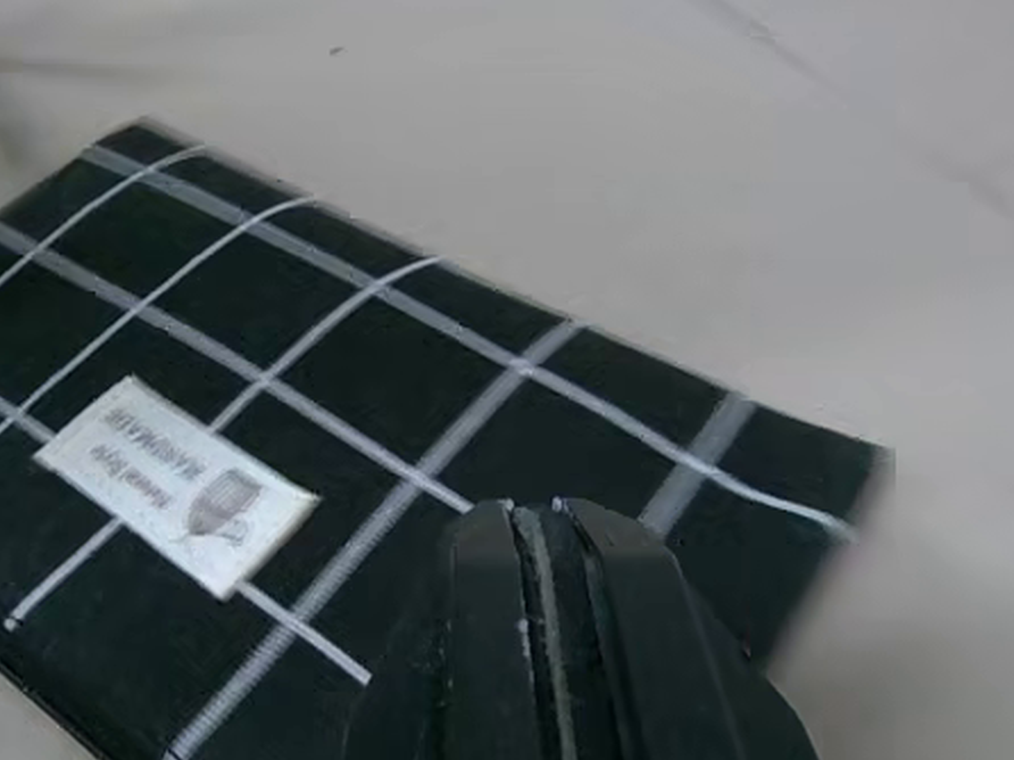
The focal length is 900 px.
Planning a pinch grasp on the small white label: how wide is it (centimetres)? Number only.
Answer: 2.5
